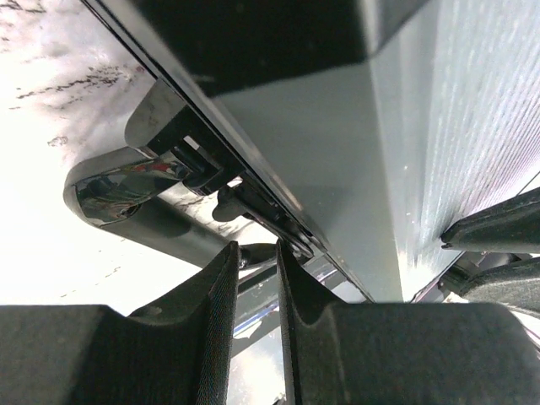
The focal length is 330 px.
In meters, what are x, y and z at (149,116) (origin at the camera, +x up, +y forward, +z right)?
(0.024, 0.088, -0.033)

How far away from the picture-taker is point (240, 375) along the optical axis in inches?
17.34

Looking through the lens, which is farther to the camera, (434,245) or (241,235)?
(241,235)

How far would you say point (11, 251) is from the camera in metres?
0.128

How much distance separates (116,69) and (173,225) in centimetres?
6.6

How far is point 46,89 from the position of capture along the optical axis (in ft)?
0.334

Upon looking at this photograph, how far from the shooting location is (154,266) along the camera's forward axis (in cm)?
18.9

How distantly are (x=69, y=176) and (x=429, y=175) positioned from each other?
111mm

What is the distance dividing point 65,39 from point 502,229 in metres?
0.168

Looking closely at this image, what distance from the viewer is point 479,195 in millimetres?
136

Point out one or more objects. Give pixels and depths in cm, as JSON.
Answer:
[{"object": "chrome latch", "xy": [126, 173], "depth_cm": 10.2}]

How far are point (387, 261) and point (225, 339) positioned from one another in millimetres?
61

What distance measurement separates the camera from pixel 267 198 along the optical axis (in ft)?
0.447

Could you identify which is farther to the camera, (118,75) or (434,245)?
(434,245)

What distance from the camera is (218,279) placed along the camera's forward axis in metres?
0.098

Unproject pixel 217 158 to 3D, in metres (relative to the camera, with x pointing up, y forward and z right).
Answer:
(0.015, 0.102, -0.017)

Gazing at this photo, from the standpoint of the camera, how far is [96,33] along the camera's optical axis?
3.98 inches

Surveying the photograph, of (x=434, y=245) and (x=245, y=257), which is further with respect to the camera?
(x=245, y=257)
